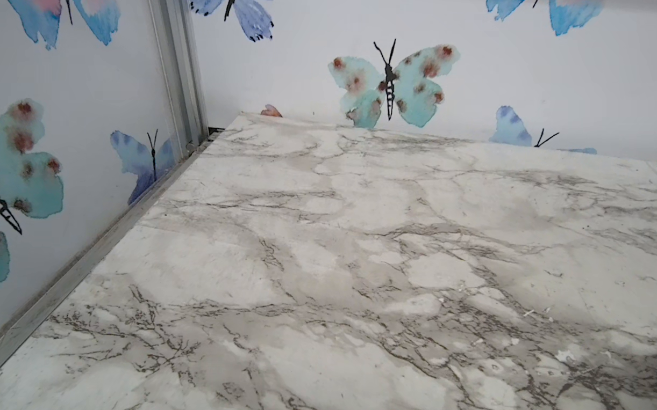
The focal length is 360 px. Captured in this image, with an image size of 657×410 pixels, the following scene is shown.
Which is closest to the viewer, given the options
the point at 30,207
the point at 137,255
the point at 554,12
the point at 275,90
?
the point at 137,255

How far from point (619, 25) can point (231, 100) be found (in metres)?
0.45

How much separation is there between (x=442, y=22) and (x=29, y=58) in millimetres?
406

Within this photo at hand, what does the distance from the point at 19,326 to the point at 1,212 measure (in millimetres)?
88

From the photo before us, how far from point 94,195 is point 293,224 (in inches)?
8.79

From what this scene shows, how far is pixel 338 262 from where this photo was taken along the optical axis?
0.29 meters

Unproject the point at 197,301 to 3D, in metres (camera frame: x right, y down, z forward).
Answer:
(-0.094, 0.066, 0.249)

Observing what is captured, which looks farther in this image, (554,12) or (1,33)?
(554,12)

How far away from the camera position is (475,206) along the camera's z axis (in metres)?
0.36

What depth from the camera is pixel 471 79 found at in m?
0.46

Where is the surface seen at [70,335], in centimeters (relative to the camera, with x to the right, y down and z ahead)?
(-16.9, 8.0, 22.2)

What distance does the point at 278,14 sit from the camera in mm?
457

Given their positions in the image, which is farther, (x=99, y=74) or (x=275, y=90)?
(x=275, y=90)

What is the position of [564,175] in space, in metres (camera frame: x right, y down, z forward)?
(0.263, -0.028, 0.424)

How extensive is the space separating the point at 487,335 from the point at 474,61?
32.3 centimetres

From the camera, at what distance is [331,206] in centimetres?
35.2

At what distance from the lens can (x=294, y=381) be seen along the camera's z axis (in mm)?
206

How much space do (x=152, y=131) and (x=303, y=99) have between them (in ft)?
0.64

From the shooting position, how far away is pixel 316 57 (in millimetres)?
474

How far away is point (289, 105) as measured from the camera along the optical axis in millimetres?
508

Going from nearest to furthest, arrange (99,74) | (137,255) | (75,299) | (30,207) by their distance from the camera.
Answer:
(75,299) < (137,255) < (30,207) < (99,74)

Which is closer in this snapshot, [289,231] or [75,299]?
[75,299]

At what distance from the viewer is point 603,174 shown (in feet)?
1.41
